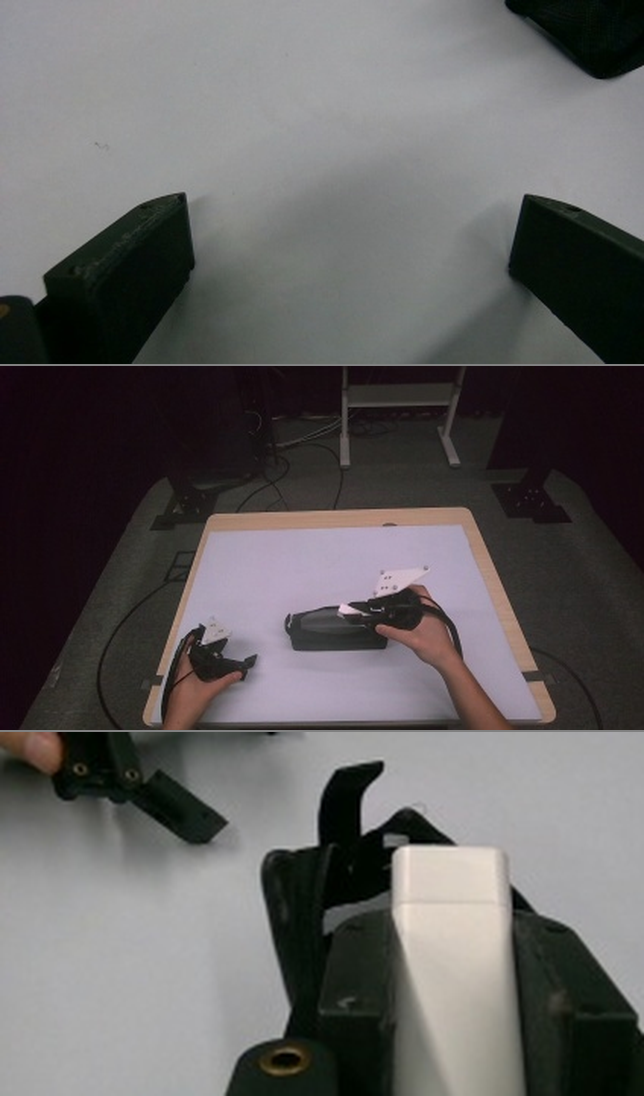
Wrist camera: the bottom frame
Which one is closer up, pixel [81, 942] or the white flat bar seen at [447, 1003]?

white flat bar seen at [447, 1003]

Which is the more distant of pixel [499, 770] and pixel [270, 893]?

pixel [499, 770]

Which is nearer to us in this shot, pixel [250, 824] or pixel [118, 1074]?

pixel [118, 1074]

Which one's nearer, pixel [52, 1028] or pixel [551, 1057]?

pixel [551, 1057]

